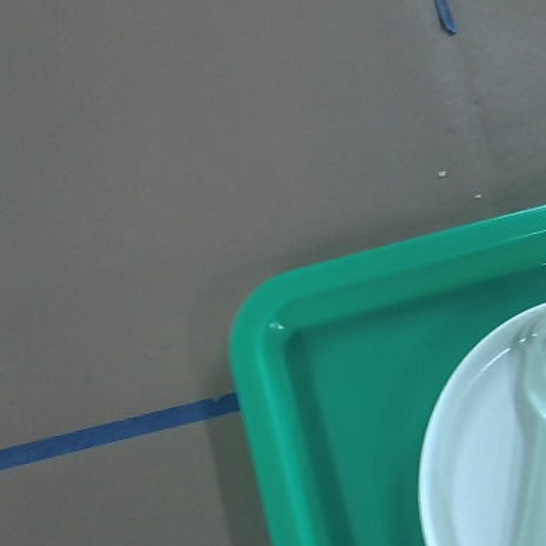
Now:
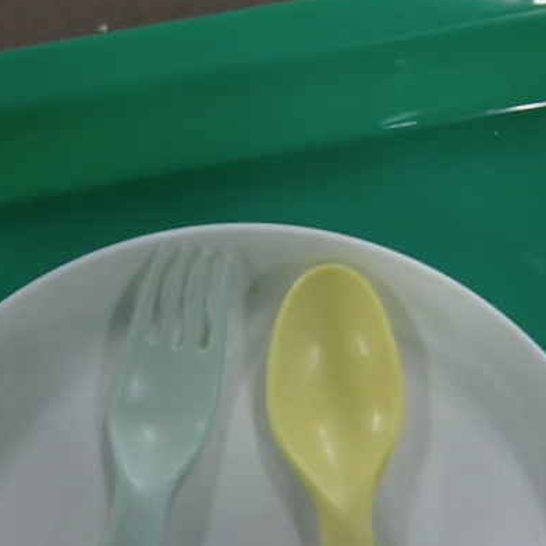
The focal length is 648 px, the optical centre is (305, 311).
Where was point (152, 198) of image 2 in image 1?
[516, 283]
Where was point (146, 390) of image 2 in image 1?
[543, 377]
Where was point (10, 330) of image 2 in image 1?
[484, 353]
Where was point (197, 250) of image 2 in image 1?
out of view
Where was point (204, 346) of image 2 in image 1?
out of view
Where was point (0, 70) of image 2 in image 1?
[478, 234]
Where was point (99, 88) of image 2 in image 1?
[523, 239]
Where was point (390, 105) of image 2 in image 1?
out of view
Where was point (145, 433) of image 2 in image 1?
out of view
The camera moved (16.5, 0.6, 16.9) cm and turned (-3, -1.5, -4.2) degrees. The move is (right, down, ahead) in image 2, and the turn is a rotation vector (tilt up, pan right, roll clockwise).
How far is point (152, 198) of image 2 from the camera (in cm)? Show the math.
In image 1: (516, 283)
Lens distortion: small
With the camera's turn undone = (516, 283) rotated by (3, 1.5, 4.2) degrees = (538, 265)
Parallax in x = 538 − 152 = 386 px
Pixels from centre = 538 − 305 = 233 px
Depth = (focal length × move right − pixels from centre × move ahead) / parallax = (648 × 16.5 − 233 × 16.9) / 386 = (10692 − 3937.7) / 386 = 6754.3 / 386 = 17.5 cm
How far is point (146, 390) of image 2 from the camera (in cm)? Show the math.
In image 1: (543, 377)
Lens distortion: small
With the camera's turn undone = (543, 377) rotated by (3, 1.5, 4.2) degrees = (557, 361)
Parallax in x = 557 − 146 = 411 px
Pixels from centre = 557 − 305 = 252 px
Depth = (focal length × move right − pixels from centre × move ahead) / parallax = (648 × 16.5 − 252 × 16.9) / 411 = (10692 − 4258.8) / 411 = 6433.2 / 411 = 15.7 cm
